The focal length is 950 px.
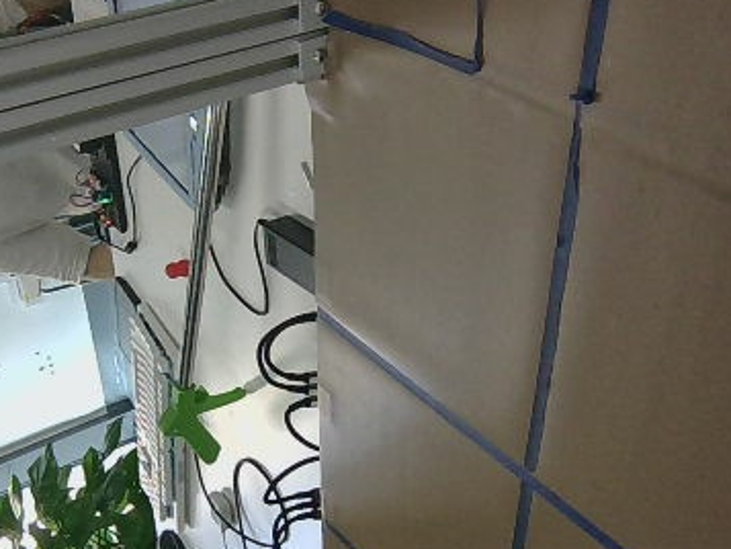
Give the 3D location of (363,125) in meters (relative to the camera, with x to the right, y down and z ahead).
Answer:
(-0.002, -0.097, 0.640)

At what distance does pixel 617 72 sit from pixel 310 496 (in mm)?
652

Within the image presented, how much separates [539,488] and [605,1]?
11.87 inches

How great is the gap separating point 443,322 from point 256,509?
2.181 feet

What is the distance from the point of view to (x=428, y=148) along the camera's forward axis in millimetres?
592

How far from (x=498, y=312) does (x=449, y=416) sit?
114 millimetres

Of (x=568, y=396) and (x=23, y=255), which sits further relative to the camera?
(x=23, y=255)

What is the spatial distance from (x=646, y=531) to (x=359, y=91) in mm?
320

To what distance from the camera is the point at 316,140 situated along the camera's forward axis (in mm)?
689

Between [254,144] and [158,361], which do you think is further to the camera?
[158,361]

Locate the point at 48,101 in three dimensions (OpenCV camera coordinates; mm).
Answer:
(-178, -98, 529)

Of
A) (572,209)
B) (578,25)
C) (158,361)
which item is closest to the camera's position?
(578,25)

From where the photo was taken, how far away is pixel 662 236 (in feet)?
1.550

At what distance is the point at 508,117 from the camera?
1.741 feet

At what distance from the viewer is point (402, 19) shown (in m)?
0.575

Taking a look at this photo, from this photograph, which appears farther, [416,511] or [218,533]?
[218,533]

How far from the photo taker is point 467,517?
0.690 m

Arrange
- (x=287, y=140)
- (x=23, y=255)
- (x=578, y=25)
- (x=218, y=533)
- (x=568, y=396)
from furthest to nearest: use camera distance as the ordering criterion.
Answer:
(x=23, y=255) > (x=218, y=533) > (x=287, y=140) > (x=568, y=396) > (x=578, y=25)

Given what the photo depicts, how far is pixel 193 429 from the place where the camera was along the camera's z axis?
1.127 meters

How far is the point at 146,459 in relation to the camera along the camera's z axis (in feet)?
5.117

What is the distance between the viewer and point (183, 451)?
1.405m

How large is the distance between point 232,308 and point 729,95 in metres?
0.745

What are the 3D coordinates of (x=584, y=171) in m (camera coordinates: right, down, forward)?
(0.109, -0.051, 0.499)
